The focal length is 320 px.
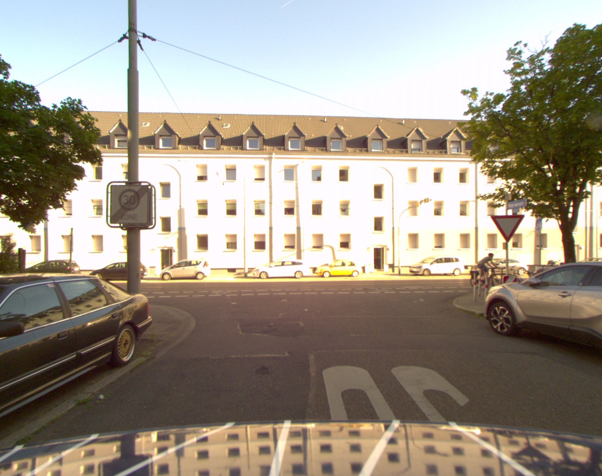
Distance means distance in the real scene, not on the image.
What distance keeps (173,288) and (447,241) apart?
81.4 feet

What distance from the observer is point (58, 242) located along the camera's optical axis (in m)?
26.6

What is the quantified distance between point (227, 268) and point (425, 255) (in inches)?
720

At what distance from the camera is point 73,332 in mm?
3612

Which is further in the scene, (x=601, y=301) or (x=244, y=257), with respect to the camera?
(x=244, y=257)

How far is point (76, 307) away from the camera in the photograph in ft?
13.1

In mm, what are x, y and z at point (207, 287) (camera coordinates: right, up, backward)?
(-5364, -2817, -17897)

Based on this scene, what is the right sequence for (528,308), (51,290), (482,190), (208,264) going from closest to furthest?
(51,290)
(528,308)
(208,264)
(482,190)

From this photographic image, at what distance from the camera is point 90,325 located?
3.90 m

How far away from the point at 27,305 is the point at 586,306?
285 inches

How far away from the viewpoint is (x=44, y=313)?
3.35m

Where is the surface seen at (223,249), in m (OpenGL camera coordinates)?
(-6.98, -1.04, -28.17)

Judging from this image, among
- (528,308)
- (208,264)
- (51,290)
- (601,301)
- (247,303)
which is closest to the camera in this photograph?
(51,290)

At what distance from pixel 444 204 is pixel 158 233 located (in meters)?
26.3

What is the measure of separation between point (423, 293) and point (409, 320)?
653cm

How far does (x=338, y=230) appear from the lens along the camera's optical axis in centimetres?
2948

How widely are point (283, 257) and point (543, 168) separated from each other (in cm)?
1921

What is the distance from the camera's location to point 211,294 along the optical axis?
14358 millimetres

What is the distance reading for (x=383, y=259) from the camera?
30.3 meters

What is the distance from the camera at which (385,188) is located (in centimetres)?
3037

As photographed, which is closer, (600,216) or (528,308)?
(528,308)

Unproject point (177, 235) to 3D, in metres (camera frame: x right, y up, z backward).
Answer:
(-10.94, 0.18, -27.84)

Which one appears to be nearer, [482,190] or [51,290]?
[51,290]
